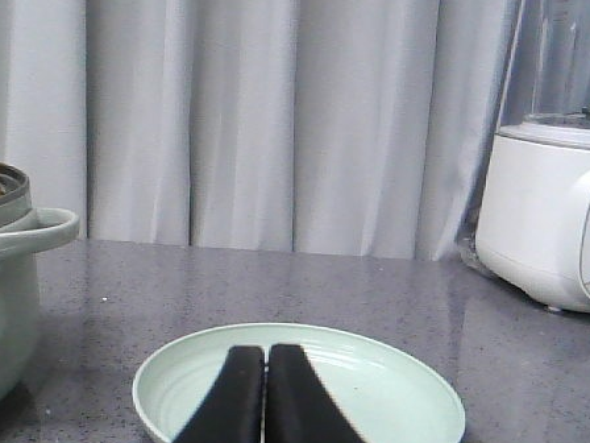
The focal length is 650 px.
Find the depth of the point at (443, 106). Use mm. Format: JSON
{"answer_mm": 780}
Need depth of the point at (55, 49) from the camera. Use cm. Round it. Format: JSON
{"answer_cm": 73}
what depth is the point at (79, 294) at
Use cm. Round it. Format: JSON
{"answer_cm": 60}
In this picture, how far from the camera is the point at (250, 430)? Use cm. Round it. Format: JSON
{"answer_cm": 9}
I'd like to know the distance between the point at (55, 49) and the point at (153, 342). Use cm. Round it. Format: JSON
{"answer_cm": 39}
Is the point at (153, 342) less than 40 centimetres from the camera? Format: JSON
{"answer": false}
